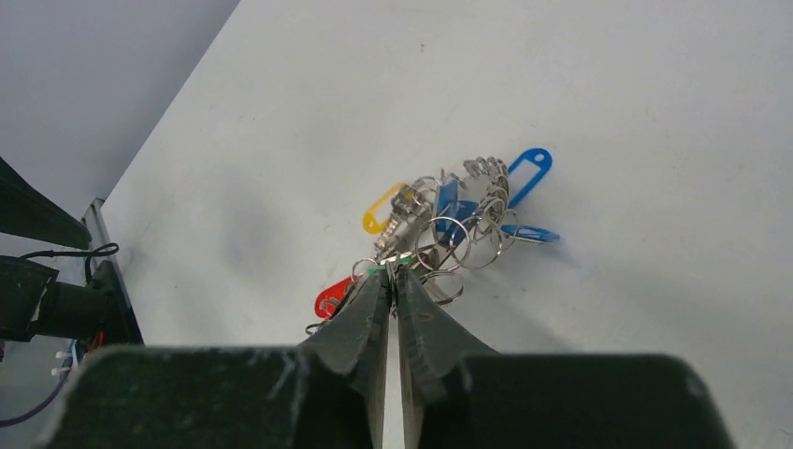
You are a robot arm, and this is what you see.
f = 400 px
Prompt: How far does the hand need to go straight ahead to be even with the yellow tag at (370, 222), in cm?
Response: 12.6 centimeters

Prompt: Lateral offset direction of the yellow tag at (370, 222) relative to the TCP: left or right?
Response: left

